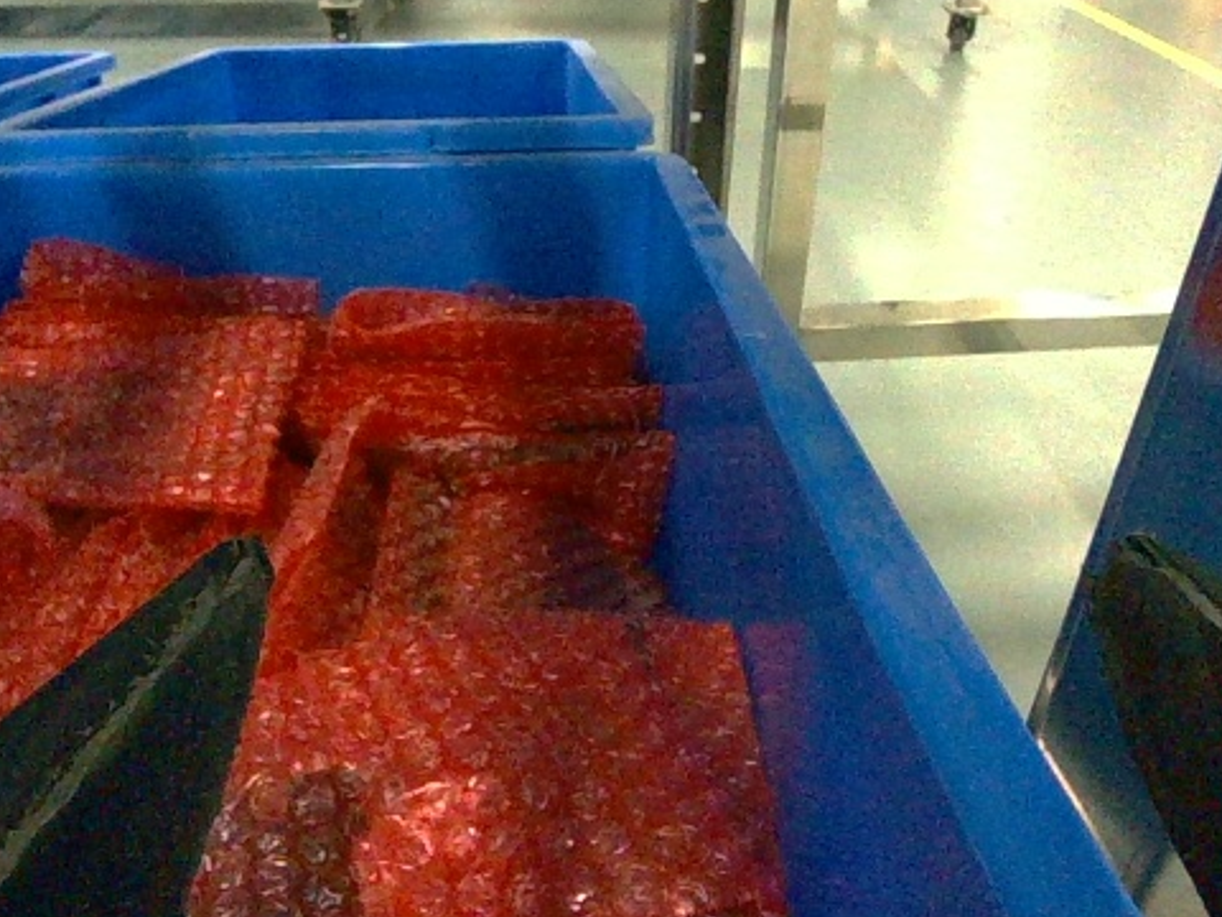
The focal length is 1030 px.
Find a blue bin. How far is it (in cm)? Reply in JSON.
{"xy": [446, 95], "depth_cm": 95.9}
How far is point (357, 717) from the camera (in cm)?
24.7
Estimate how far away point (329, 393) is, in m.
0.419
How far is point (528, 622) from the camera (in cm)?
27.7
